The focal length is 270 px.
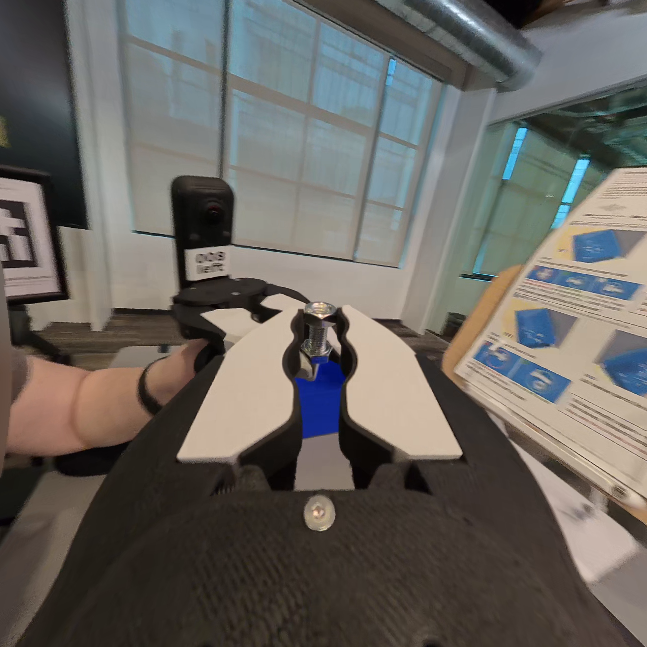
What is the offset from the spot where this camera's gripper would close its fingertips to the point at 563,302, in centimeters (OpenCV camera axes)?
(34.4, -2.4, 24.2)

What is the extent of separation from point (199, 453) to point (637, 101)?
4.357 m

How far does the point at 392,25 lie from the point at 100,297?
356.3 cm

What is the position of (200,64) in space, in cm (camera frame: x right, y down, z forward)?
(-99.6, -210.3, 220.2)

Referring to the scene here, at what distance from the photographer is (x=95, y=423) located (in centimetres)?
33.5

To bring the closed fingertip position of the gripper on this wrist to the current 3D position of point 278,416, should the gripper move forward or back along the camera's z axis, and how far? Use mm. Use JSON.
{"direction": "back", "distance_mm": 72}

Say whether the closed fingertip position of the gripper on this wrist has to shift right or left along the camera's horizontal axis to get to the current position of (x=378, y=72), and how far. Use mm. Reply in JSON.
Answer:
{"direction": "right", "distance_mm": 558}

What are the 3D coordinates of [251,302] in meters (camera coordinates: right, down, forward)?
(-0.059, -0.017, 0.220)

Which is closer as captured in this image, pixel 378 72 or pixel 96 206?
pixel 96 206

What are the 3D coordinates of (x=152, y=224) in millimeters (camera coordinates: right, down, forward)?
(-1551, -895, 2457)

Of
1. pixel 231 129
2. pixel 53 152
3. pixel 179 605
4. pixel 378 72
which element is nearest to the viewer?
pixel 179 605

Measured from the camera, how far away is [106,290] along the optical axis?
2.352 m

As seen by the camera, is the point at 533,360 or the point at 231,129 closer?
the point at 533,360

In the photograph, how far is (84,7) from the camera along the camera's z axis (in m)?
1.824

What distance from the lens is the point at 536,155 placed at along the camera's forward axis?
382.6 cm

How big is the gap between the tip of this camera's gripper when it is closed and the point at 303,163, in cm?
308.1

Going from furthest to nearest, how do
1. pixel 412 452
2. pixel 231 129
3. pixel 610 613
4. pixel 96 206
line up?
pixel 231 129, pixel 96 206, pixel 610 613, pixel 412 452

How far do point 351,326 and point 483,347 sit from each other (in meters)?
0.431

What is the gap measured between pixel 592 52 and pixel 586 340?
3.288 meters

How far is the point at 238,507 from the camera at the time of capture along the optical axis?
2.00 inches

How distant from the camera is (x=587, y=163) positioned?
4.167 m

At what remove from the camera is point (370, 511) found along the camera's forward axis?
0.165 feet

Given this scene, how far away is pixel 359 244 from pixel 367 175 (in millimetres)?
744

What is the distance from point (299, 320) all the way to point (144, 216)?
2.943m

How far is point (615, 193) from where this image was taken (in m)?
0.419

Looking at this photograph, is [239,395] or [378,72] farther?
[378,72]

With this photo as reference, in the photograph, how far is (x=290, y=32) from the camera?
2.347 meters
